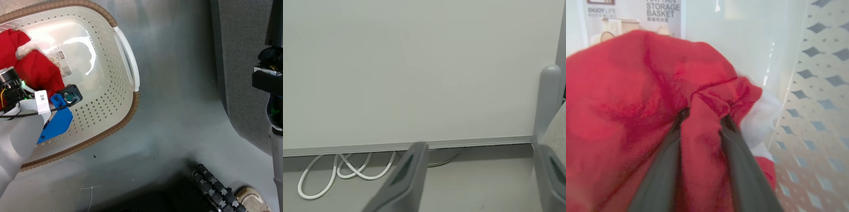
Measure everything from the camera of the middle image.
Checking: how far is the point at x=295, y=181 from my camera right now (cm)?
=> The point at x=295, y=181 sits about 65.0 centimeters away.
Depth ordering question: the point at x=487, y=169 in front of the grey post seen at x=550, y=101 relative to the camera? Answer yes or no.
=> no
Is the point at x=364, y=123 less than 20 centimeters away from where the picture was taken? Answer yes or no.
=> no
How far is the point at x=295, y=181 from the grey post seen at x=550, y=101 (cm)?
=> That's roughly 58.7 centimeters.
